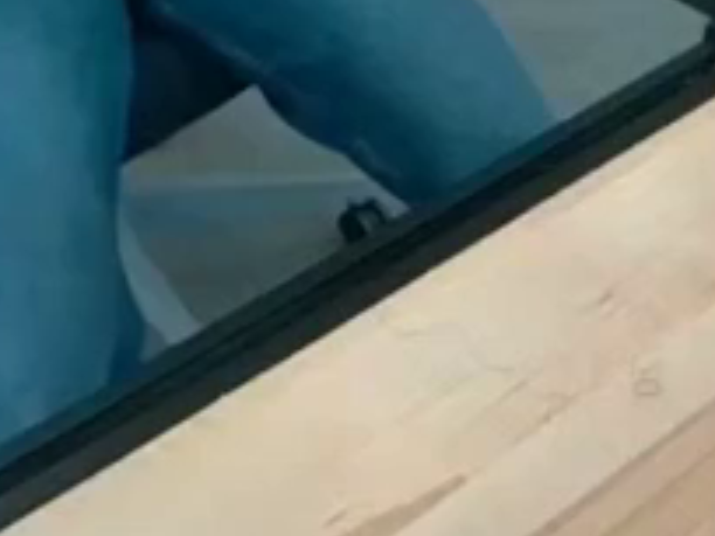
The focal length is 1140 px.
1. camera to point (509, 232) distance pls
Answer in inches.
12.2 in
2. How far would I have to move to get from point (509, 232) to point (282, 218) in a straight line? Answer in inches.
34.1 in
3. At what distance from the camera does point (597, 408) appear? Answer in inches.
10.5 in
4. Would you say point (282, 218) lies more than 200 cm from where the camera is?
nope
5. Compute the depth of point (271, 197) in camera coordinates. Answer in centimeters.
118.1 cm
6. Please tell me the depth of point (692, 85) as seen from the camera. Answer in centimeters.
35.2 cm
